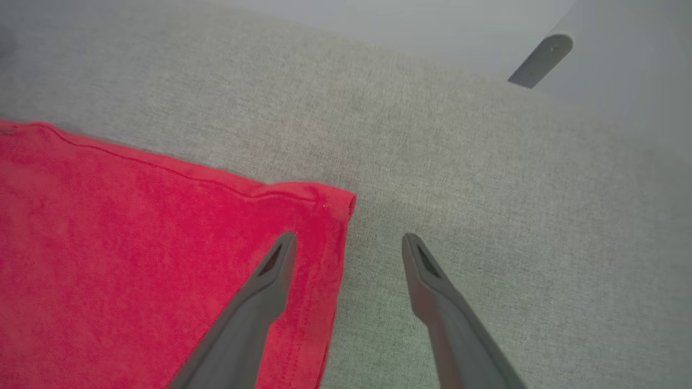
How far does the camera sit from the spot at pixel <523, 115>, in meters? 0.213 meters
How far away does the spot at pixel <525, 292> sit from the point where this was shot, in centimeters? 16.5 centimeters
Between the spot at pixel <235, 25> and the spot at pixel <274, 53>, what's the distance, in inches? 1.8 inches
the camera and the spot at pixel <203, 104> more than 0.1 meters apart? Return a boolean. True
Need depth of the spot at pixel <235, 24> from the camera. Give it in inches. 8.6 inches
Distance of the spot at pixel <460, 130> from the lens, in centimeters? 20.0 centimeters
